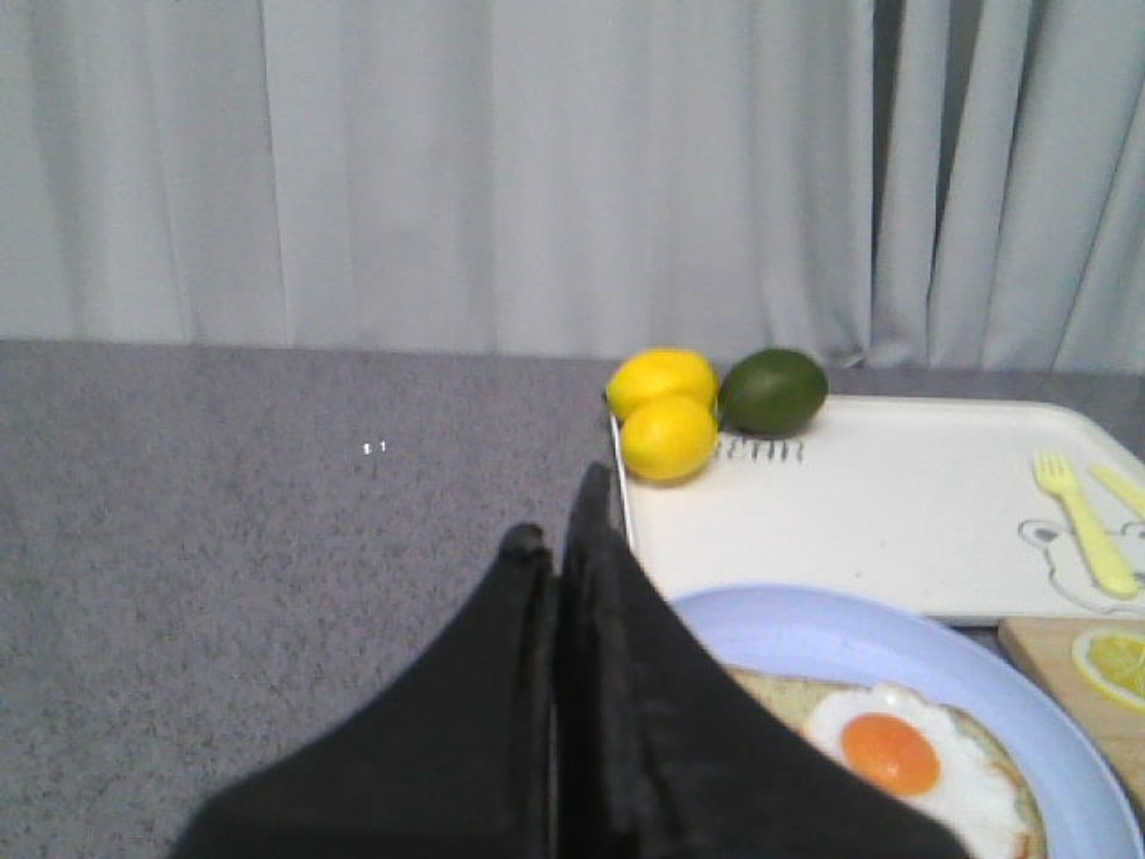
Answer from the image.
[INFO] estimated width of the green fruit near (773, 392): 3.0 inches.
